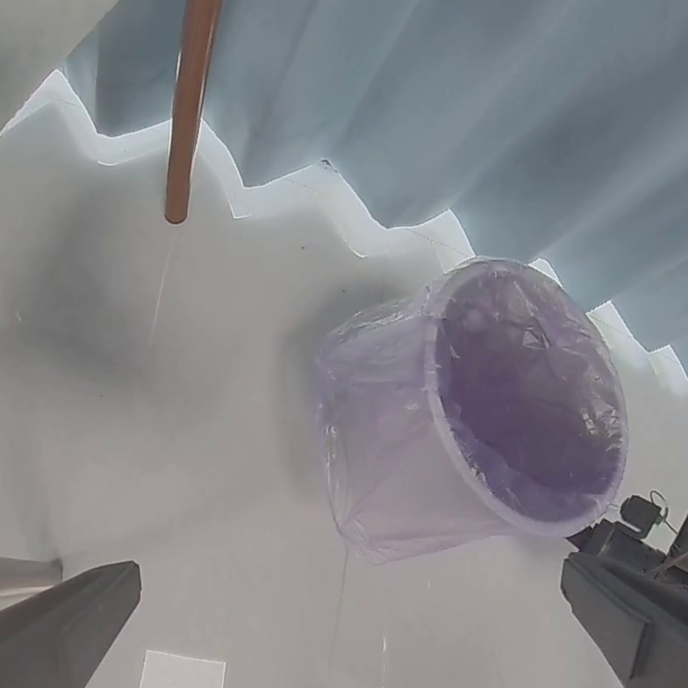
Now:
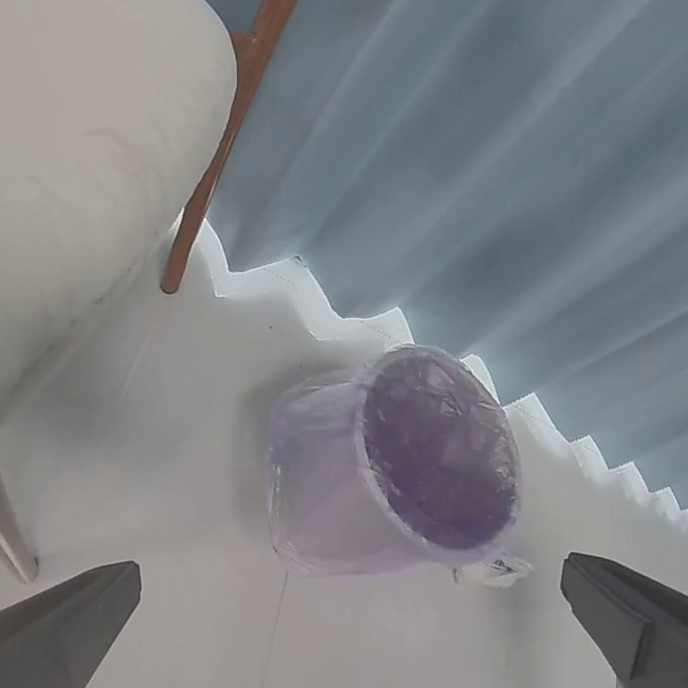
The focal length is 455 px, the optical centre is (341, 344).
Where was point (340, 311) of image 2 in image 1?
[384, 220]
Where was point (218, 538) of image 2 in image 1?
[267, 506]
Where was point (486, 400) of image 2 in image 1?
[575, 323]
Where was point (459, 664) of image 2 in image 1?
[544, 615]
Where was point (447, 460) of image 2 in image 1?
[533, 396]
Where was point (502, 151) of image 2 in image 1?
out of view
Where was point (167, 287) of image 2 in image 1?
[172, 216]
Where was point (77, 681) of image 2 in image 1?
on the gripper
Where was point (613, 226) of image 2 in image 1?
out of view
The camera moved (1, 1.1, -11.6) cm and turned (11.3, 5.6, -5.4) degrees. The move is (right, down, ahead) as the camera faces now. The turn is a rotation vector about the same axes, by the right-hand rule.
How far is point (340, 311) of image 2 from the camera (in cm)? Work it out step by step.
In image 1: (384, 220)
Lens distortion: small
With the camera's turn undone = (384, 220) rotated by (-11.3, -5.6, 5.4) degrees = (346, 315)
Shift in x = 346 - 340 = 6 px, too small to triangulate
Depth ≈ 79.8 cm
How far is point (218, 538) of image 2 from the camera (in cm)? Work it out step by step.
In image 1: (267, 506)
Lens distortion: too large to triangulate
Depth ≈ 55.3 cm
